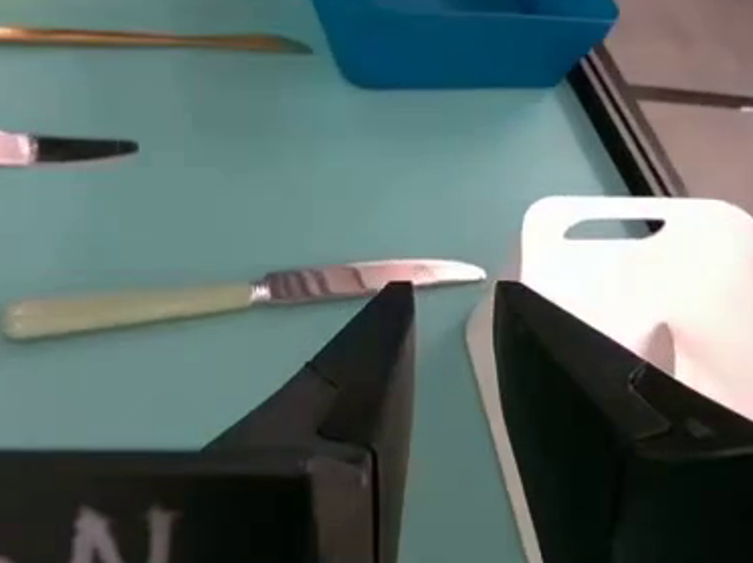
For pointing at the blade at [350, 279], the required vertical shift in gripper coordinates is down.
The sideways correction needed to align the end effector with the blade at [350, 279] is 0.036 m left.
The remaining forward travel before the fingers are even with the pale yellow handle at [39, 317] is 0.127 m.
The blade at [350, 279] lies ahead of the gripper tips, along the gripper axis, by 0.190 m.
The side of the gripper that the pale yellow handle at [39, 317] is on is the left.
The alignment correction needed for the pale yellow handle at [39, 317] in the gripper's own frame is 0.152 m left and 0.073 m down.
